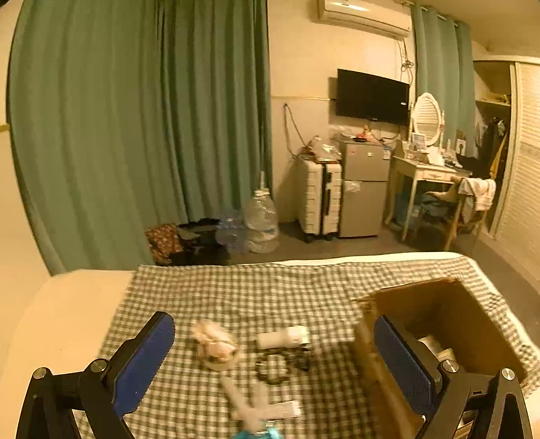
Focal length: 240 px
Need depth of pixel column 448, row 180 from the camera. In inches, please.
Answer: 66.6 inches
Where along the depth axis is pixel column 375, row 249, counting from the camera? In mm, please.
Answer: 1818 millimetres
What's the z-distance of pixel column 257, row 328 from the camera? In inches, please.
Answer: 18.5 inches
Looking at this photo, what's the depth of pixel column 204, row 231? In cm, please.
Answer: 206.5 centimetres
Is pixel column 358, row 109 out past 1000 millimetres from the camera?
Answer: yes
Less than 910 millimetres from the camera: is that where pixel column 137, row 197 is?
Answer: no
